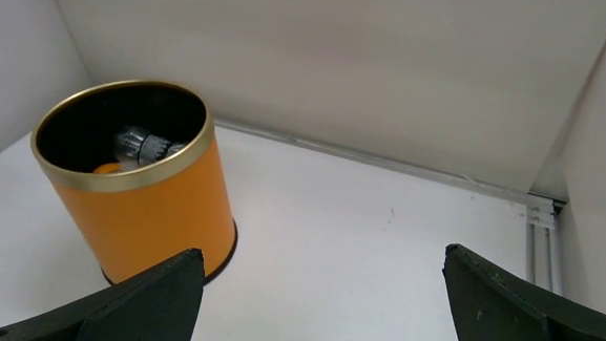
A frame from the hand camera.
Which way must you shift to be aligned with the bin near 147,214: left or right? Answer: left
Along the direction of approach, how far does the bin near 147,214 lie ahead of the tips, in cm? Answer: 24.7
